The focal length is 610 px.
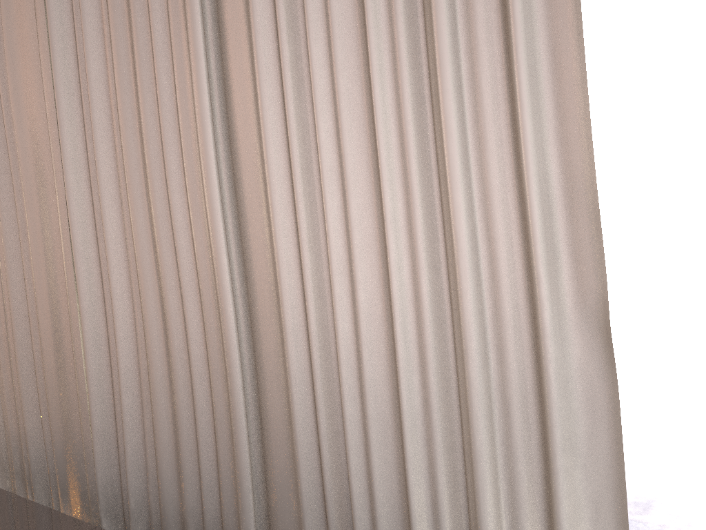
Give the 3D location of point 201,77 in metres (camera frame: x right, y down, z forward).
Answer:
(-0.28, -0.29, 1.13)

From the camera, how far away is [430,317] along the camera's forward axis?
906 millimetres

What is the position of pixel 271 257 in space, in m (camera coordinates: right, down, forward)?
(-0.15, 0.04, 1.09)

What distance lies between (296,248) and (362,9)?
0.40m

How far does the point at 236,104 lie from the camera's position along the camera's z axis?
43.6 inches

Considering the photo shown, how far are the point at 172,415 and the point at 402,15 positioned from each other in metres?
0.93

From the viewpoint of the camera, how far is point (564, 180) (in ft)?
2.55

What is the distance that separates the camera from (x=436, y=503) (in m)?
0.93

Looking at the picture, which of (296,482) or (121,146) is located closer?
(296,482)

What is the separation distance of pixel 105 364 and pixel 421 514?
85cm

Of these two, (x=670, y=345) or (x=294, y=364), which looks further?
(x=670, y=345)

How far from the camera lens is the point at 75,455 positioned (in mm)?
1518

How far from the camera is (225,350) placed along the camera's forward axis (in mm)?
1160

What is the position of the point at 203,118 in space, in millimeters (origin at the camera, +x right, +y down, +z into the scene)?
(-277, -216, 1132)

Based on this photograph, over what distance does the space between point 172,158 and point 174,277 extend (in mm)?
244

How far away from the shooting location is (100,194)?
1.35 metres

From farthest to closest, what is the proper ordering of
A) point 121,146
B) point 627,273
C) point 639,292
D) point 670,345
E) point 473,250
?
point 627,273
point 639,292
point 670,345
point 121,146
point 473,250

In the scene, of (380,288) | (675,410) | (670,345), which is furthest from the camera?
(670,345)

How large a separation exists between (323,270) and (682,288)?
482 centimetres

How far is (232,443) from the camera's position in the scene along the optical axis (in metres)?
1.18

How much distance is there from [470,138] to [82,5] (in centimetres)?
97

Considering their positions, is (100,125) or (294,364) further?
(100,125)

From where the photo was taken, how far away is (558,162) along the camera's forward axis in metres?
0.78
